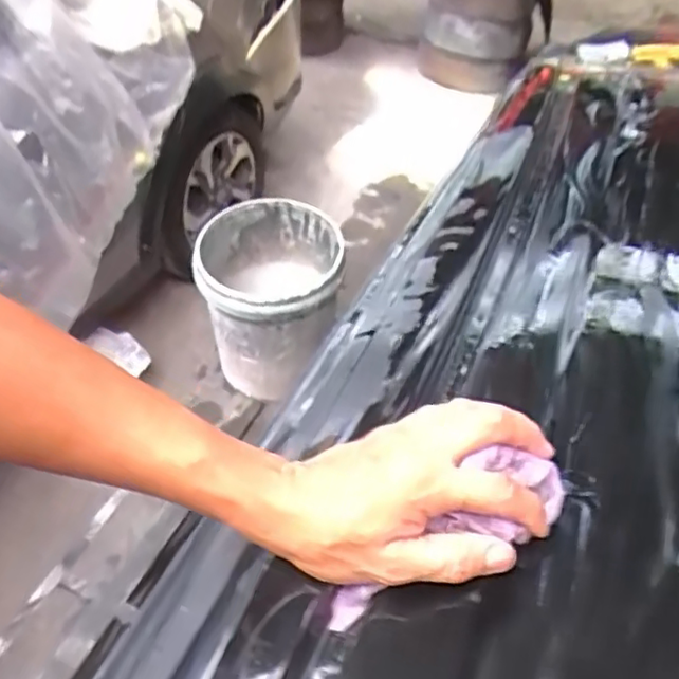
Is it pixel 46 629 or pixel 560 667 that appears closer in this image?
pixel 560 667

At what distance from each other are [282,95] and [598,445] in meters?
2.398

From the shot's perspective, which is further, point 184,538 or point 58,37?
point 58,37

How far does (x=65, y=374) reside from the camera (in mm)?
367

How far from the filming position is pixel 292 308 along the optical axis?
4.203 feet

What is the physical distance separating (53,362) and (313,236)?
44.17 inches

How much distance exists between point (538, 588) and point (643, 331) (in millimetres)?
240

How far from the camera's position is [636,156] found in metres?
0.683

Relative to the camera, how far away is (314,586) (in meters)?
0.399

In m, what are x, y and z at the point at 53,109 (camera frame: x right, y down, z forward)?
(-0.647, -0.520, 1.536)

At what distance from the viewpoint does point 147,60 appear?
71.24 inches

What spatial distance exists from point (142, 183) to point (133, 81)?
285mm

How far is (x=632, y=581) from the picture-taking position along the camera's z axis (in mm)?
368

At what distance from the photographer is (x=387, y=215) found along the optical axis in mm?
2657

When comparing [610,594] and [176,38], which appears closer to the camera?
[610,594]

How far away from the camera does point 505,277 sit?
1.900 feet

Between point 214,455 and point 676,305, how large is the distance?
0.368m

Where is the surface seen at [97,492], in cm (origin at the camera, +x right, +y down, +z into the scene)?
(-64.7, 40.9, 181.9)

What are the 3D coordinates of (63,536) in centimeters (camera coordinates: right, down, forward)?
(-72.9, 52.2, 179.6)

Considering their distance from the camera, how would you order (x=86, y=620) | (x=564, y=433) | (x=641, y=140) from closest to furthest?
(x=564, y=433) → (x=641, y=140) → (x=86, y=620)

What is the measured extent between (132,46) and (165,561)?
4.315 feet

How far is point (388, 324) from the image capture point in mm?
547

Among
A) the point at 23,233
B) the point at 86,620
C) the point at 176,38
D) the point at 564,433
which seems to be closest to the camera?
the point at 564,433
